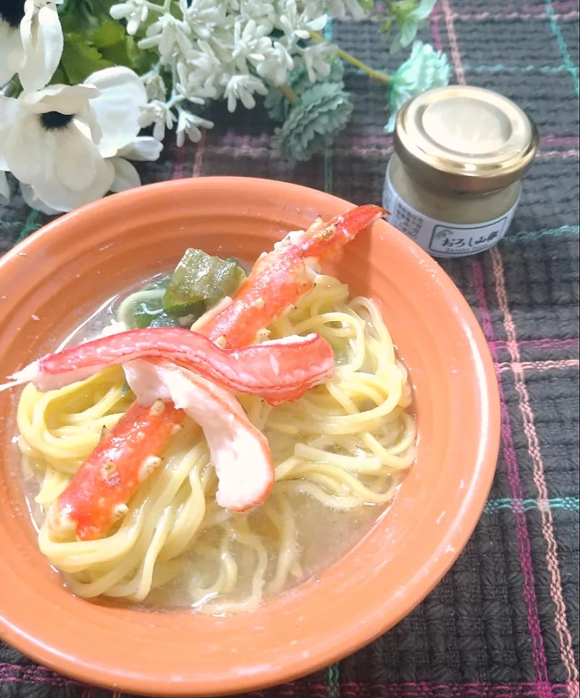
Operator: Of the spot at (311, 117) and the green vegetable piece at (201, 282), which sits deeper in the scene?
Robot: spot at (311, 117)
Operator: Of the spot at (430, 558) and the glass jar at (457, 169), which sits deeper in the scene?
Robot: glass jar at (457, 169)
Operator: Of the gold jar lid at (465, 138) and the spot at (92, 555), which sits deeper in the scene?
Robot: gold jar lid at (465, 138)
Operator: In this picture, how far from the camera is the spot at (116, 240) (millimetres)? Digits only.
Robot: 306
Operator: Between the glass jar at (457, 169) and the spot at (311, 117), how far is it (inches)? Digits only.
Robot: 3
